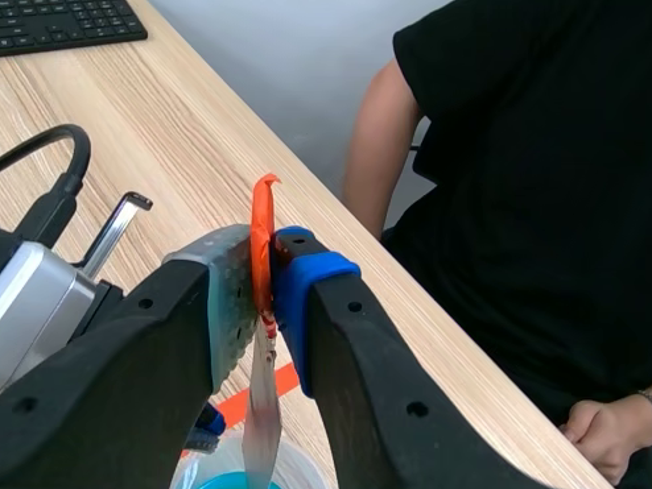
In terms of distance to the camera, which is greater: the spot at pixel (351,310) or the keyboard at (11,20)? Answer in JSON.
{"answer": "keyboard at (11,20)"}
Judging by depth only, is the spot at pixel (247,45) nearer to the viewer than the spot at pixel (408,403)? Answer in JSON.
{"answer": false}
Guess how far the spot at pixel (469,222) is from the lens. Answer in cm. Answer in JSON.
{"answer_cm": 66.4}
Camera distance of the spot at pixel (64,249) (cm)? Answer in JSON.
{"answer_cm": 44.5}
